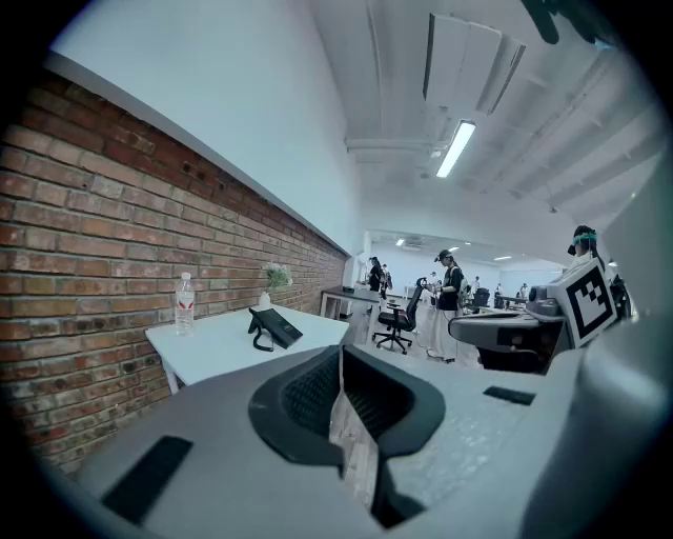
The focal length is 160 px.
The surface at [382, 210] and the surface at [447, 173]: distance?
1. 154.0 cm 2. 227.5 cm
1.
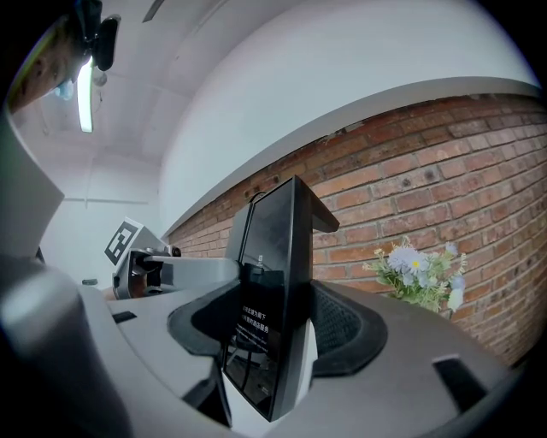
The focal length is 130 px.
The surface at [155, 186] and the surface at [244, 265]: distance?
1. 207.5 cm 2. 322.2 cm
2.
